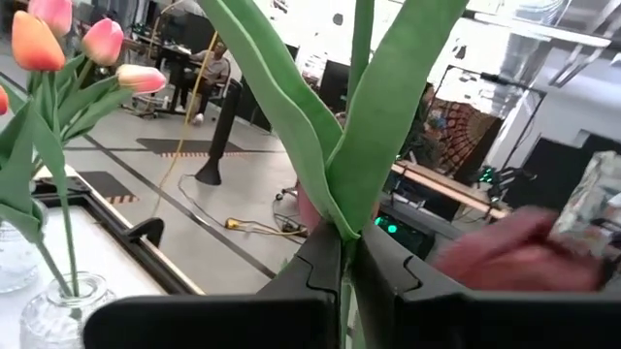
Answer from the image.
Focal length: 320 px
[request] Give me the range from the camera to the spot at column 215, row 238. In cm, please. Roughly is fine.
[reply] 224 cm
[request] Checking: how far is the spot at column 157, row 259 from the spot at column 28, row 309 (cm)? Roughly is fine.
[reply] 22 cm
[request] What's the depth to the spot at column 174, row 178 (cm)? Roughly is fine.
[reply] 289 cm
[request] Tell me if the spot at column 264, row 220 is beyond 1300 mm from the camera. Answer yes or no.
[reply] yes
